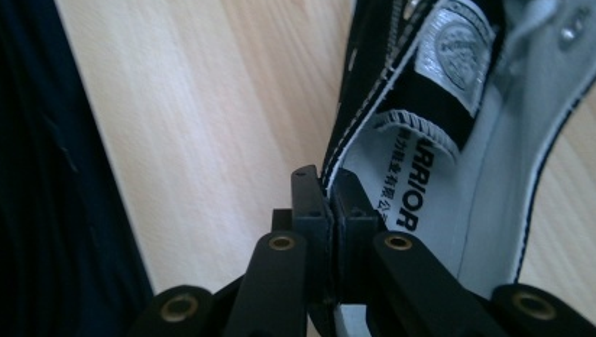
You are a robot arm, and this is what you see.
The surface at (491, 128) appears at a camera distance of 15.1 cm.
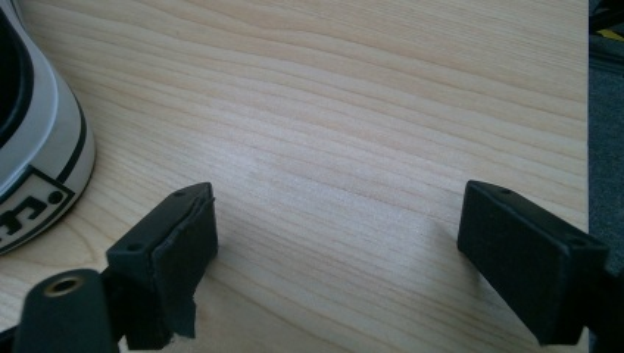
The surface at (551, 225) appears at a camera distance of 6.6 cm.
